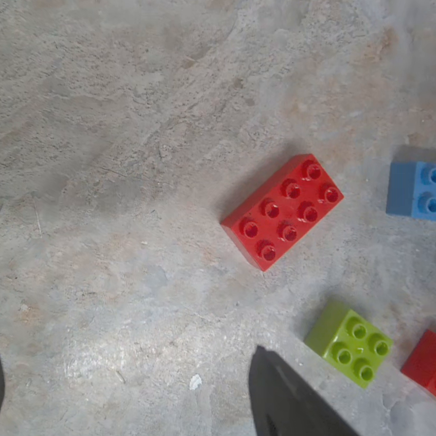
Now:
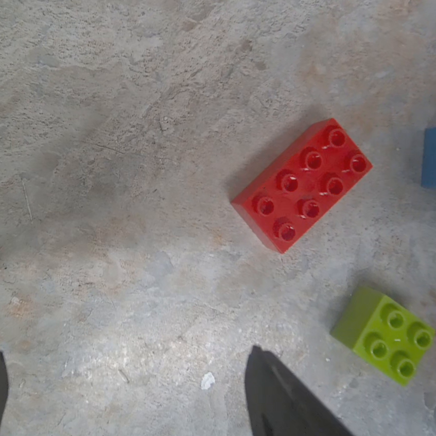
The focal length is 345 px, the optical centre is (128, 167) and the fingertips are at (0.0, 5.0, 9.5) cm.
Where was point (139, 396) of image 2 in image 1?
[134, 395]
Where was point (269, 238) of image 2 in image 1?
[253, 256]
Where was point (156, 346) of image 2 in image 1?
[150, 351]
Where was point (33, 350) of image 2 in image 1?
[40, 353]
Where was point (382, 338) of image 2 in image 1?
[347, 347]
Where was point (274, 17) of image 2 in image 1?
[263, 59]
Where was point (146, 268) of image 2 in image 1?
[144, 280]
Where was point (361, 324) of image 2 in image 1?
[330, 334]
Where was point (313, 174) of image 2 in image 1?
[292, 202]
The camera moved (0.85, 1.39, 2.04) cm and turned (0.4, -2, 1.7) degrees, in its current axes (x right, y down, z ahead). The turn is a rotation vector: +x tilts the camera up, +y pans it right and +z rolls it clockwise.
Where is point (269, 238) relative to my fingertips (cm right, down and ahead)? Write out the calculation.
Same point in image 1: (253, 256)
Lens distortion: small, but non-square pixels can throw off triangulation
Depth by eye ≈ 17.2 cm
Right of the camera ≈ 7.1 cm
Down from the camera ≈ 3.3 cm
Offset = (right, down, depth) − fingertips = (7.1, 3.3, 17.2) − (0.0, 5.0, 9.5) = (7.1, -1.7, 7.7) cm
Between the fingers? no
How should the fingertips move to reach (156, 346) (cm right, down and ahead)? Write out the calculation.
Same point in image 1: (150, 351)
Lens distortion: small
With the camera's turn undone = (150, 351) rotated by (-0.4, 2, -1.7) degrees = (168, 354)
Shift in x = 168 − 156 = 12 px
Pixels from centre = 168 − 128 = 40 px
Depth = (focal length × move right − pixels from centre × move ahead) ÷ shift = (345 × 0.85 − 40 × 2.04) ÷ 12 = (293.25 − 81.6) ÷ 12 = 211.65 ÷ 12 = 17.6 cm
Right of the camera ≈ 1.5 cm
Down from the camera ≈ 8.5 cm
Offset = (right, down, depth) − fingertips = (1.5, 8.5, 17.6) − (0.0, 5.0, 9.5) = (1.5, 3.5, 8.1) cm
Between the fingers? no
